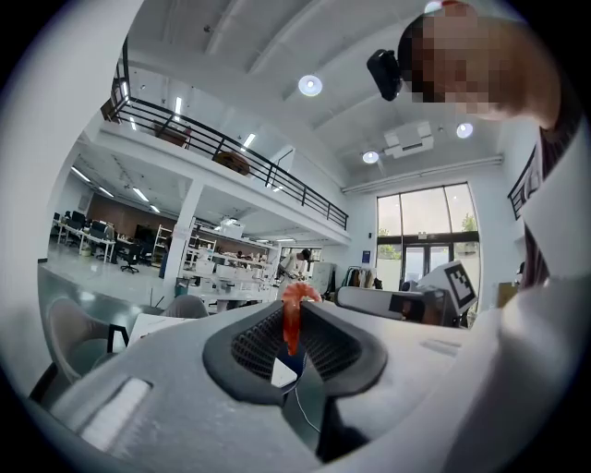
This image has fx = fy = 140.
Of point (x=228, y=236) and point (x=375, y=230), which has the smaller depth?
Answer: point (x=228, y=236)
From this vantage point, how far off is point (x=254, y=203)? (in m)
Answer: 2.87
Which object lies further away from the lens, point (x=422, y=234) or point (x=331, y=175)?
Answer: point (x=331, y=175)
